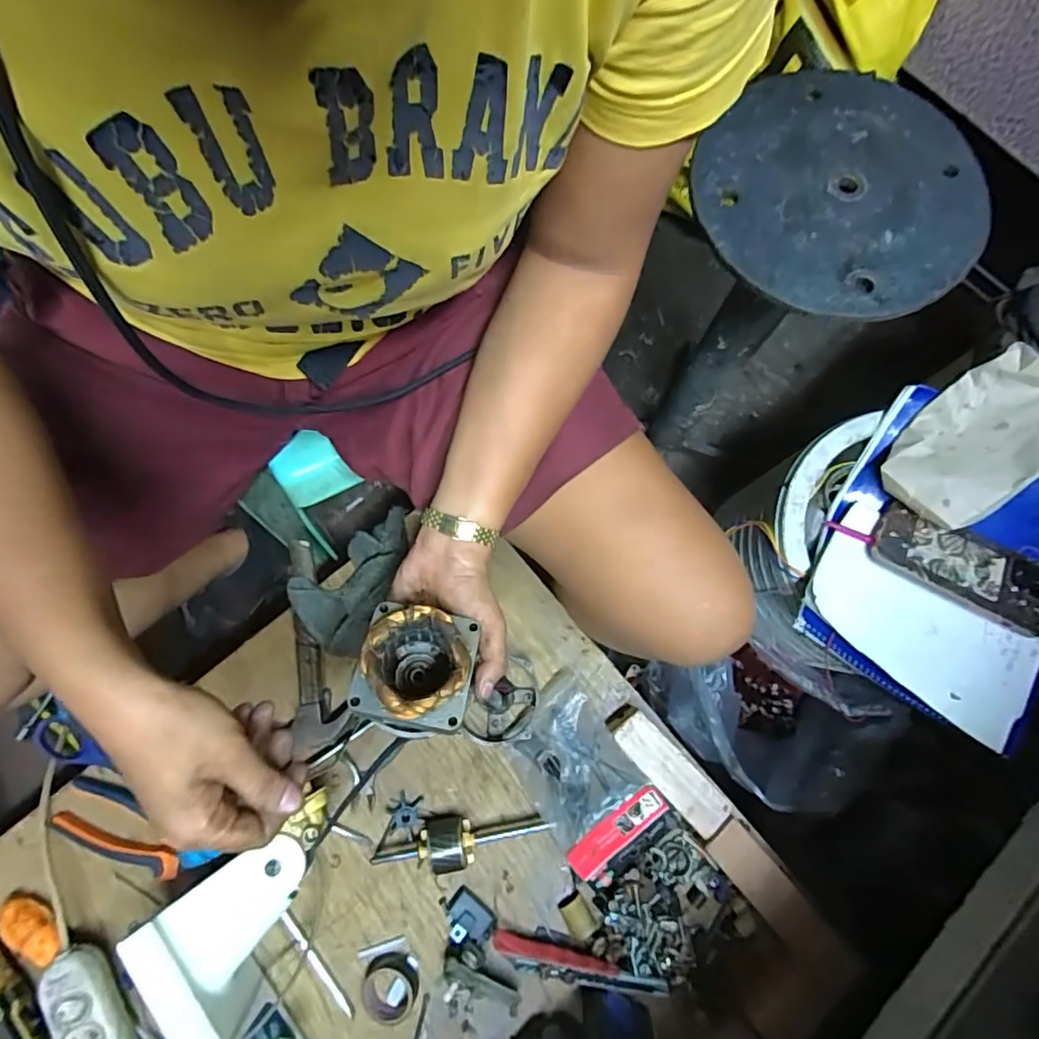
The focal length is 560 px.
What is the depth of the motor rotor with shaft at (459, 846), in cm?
51.7
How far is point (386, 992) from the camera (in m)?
0.49
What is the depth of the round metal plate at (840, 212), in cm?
41.5
